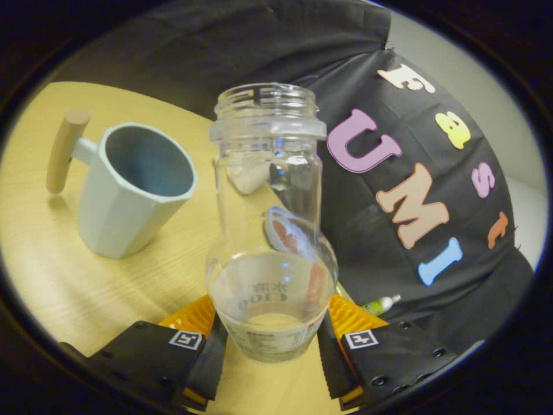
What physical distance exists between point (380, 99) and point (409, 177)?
1.759 ft

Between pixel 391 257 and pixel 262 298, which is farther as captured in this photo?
pixel 391 257

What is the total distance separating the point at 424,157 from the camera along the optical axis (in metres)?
0.698

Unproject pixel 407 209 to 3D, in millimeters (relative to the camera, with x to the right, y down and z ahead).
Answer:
(609, 4, 729)

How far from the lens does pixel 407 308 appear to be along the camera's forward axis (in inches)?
25.98

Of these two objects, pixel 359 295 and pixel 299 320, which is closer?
pixel 299 320

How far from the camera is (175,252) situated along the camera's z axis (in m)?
0.225

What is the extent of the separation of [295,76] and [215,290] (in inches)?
43.69

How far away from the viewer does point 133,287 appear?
13.9 centimetres

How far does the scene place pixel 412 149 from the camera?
719 millimetres

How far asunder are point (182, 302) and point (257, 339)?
157mm

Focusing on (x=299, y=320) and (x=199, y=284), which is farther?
(x=199, y=284)

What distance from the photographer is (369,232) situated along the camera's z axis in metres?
0.790

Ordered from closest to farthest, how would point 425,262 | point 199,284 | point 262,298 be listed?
1. point 262,298
2. point 199,284
3. point 425,262

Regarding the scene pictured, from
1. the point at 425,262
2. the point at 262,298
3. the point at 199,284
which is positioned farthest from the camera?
the point at 425,262

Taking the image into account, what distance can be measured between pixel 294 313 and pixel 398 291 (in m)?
0.979

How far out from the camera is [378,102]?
77.1cm

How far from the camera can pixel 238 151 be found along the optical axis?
67 mm

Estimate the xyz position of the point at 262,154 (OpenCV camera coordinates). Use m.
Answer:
(-0.005, -0.022, 0.066)

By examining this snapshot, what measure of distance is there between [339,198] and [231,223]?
0.831 m

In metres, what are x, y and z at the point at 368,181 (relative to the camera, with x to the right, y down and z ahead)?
(0.424, -0.143, 0.797)

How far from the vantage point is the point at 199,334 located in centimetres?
6.8

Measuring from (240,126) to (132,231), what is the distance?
138 millimetres
